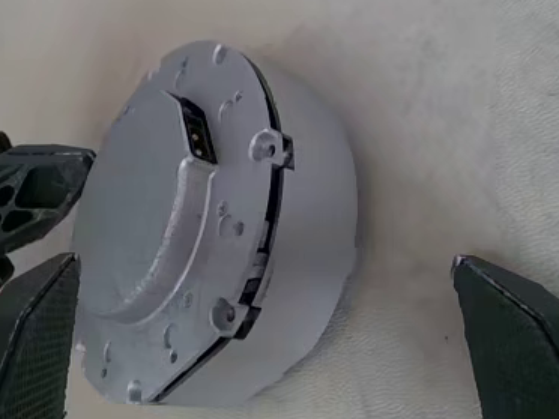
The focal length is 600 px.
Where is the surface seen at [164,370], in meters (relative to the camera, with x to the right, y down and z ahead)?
(-0.023, 0.033, 0.120)

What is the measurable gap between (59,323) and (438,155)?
0.255ft

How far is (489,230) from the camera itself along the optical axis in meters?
0.111

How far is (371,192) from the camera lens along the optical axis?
0.427 ft

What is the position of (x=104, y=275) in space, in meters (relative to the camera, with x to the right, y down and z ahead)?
(-0.041, 0.016, 0.137)

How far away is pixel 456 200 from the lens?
0.381 ft

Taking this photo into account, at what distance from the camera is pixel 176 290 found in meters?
0.122

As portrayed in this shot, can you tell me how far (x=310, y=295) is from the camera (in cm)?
12.0

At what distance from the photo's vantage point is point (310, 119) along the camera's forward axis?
0.122 metres

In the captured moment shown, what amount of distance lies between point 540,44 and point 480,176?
0.026 meters

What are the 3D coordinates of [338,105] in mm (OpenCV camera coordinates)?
(14, -25, 144)

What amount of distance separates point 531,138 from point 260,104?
49 millimetres

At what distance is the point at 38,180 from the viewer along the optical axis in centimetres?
15.4

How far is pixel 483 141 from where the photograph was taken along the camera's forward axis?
0.115m

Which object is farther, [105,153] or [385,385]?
[105,153]

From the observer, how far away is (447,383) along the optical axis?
11.0cm

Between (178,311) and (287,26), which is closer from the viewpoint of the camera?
(178,311)

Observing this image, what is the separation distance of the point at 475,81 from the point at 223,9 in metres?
0.102

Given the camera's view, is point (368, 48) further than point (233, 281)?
Yes

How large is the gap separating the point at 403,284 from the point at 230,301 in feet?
0.114
